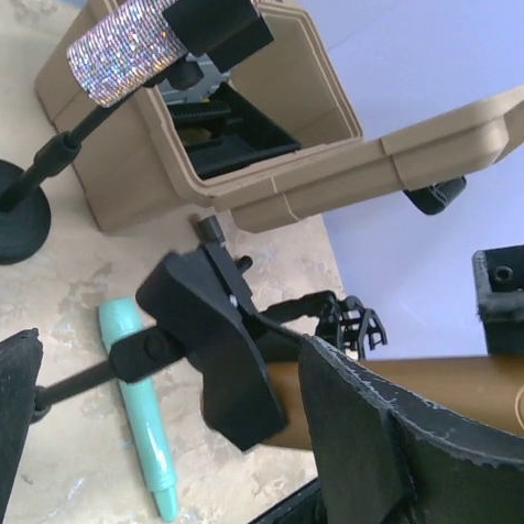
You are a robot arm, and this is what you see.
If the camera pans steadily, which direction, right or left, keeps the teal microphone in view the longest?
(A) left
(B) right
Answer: A
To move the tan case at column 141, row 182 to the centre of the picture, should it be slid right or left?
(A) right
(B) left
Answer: A
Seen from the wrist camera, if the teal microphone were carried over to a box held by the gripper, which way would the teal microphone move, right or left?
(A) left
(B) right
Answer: B
